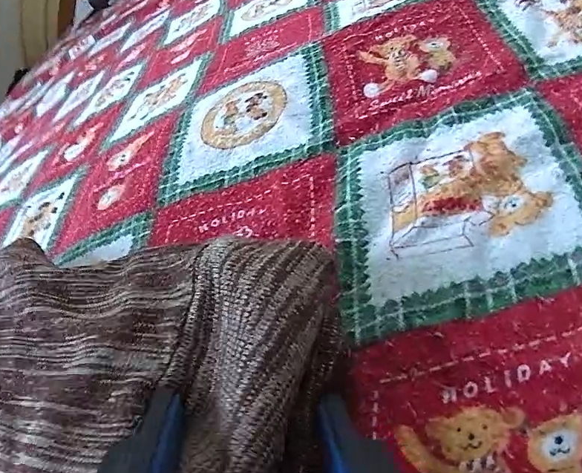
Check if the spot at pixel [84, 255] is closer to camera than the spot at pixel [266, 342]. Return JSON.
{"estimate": false}
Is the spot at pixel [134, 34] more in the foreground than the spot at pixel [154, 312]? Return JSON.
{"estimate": false}
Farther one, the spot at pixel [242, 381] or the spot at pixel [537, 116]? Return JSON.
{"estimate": "spot at pixel [537, 116]"}
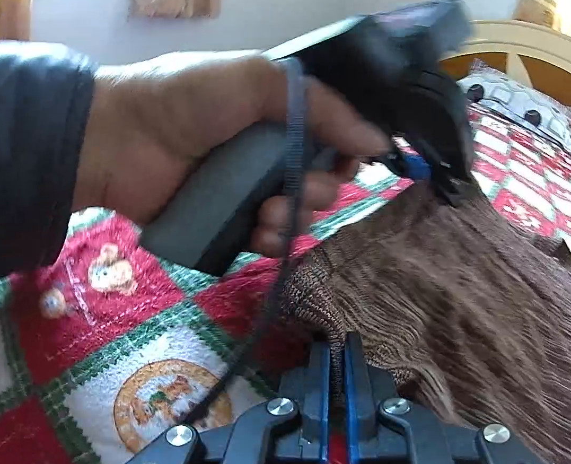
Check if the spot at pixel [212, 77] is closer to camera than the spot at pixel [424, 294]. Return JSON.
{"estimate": true}
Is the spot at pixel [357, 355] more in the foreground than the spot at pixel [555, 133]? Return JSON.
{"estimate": true}
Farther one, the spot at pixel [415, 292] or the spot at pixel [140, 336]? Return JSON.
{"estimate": "spot at pixel [415, 292]"}
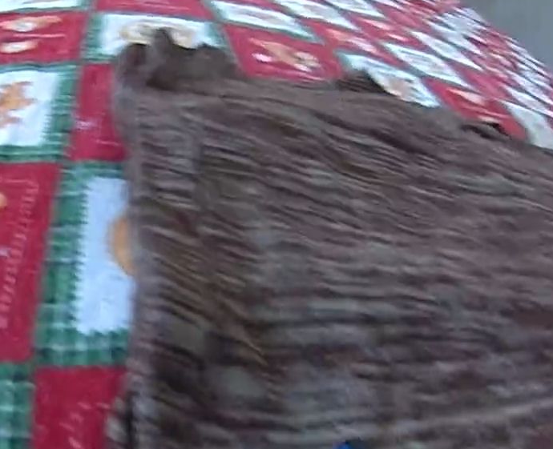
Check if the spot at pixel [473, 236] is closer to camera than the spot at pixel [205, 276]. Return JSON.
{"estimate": false}
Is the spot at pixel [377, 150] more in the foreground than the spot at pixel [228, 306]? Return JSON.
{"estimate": false}
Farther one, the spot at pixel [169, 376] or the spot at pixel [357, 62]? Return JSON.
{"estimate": "spot at pixel [357, 62]"}
